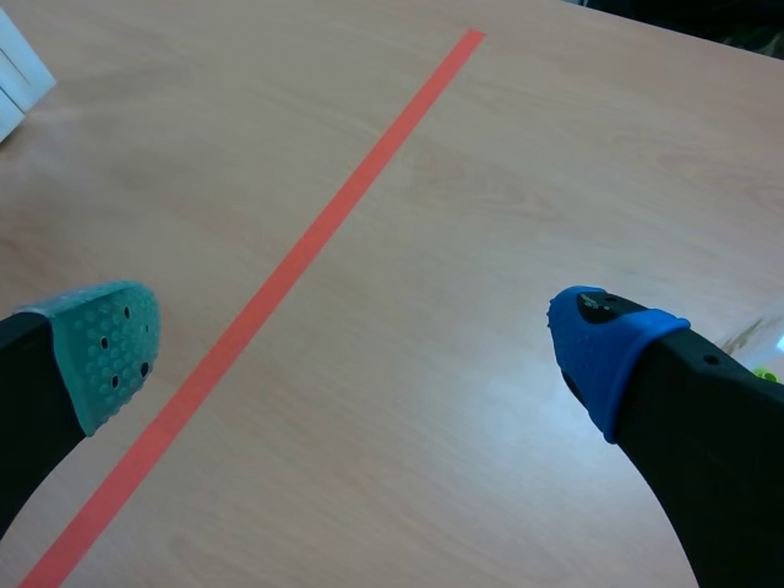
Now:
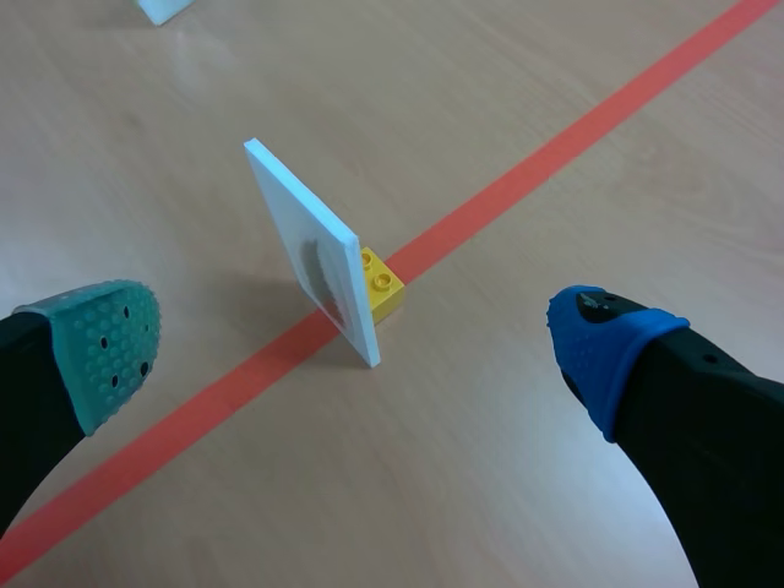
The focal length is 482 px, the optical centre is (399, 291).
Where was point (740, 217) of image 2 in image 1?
[493, 187]
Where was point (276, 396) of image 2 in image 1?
[205, 413]
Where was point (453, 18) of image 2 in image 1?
[259, 95]
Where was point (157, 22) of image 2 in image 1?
out of view
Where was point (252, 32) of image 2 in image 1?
[92, 142]
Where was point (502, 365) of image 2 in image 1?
[365, 334]
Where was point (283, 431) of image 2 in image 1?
[219, 436]
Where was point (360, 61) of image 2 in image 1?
[194, 145]
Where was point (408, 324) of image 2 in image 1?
[290, 328]
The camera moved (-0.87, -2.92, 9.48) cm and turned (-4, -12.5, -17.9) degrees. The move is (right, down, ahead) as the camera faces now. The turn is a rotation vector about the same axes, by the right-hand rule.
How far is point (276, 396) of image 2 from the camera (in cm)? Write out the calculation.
Match in image 1: (205, 413)
Lens distortion: small
With the camera's turn undone = (205, 413) rotated by (4, 12.5, 17.9) degrees = (299, 327)
Disparity in y = 327 - 396 = -69 px
Pixels from centre = 327 - 291 = 36 px
Depth = (focal length · move down - pixels from centre · move ahead) / disparity = (482 · (-2.92) - 36 · 9.48) / (-69) = (-1407.44 - 341.28) / (-69) = -1748.72 / (-69) = 25.3 cm
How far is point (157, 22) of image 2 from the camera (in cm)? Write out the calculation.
Match in image 1: out of view, so can't triangulate
Depth ≈ 39.0 cm
